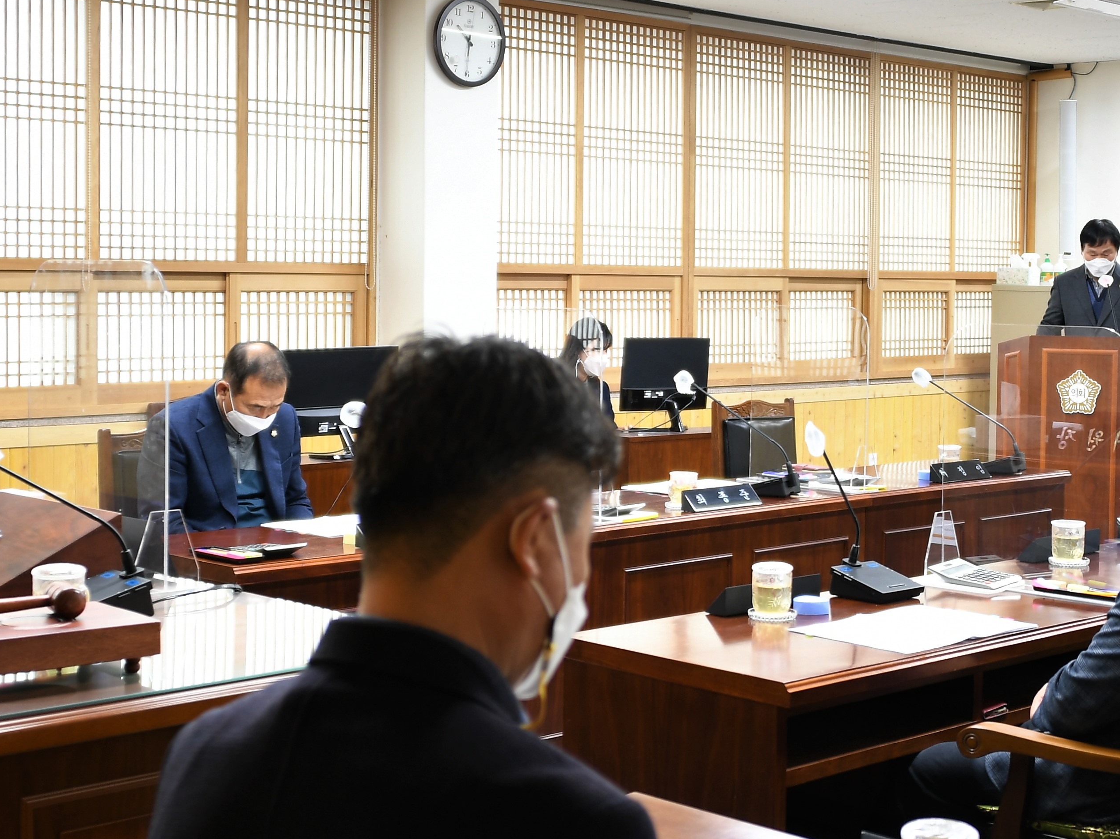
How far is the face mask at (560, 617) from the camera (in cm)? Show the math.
Opposite edges: (555, 504), (519, 702)
Real size ≈ 15.2 cm
Apparent size = sqrt((555 - 519)^2 + (702 - 504)^2) = 201 px
Focal length ≈ 1910 px
Depth = focal length * real size / apparent size = 1910 * 15.2 / 201 = 144.4 cm
